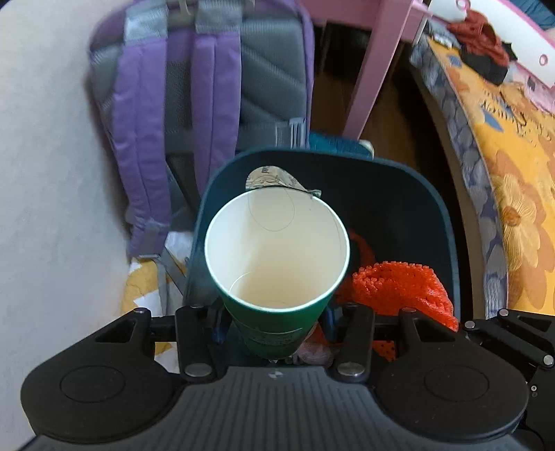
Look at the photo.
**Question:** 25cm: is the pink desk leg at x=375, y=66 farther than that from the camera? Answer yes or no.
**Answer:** yes

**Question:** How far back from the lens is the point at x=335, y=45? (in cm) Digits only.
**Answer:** 135.0

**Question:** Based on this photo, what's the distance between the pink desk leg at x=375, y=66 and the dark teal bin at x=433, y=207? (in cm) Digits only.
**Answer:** 42.4

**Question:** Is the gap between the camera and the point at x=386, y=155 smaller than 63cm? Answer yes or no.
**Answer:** no

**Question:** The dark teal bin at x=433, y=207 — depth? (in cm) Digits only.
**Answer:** 21.2

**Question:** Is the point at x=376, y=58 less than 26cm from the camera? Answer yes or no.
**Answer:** no

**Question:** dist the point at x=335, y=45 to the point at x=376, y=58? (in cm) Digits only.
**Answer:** 126.0

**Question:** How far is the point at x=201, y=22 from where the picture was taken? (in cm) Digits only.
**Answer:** 19.6

